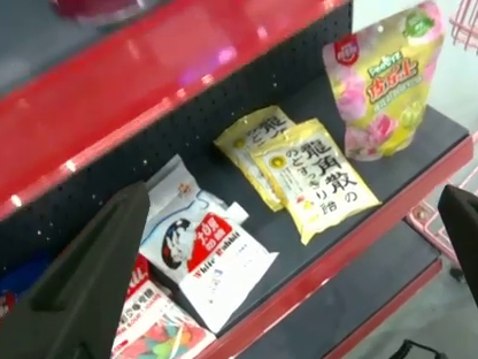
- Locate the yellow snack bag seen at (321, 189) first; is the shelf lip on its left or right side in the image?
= left
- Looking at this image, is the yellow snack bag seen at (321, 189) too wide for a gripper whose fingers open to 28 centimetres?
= No
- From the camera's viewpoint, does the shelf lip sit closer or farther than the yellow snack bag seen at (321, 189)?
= closer
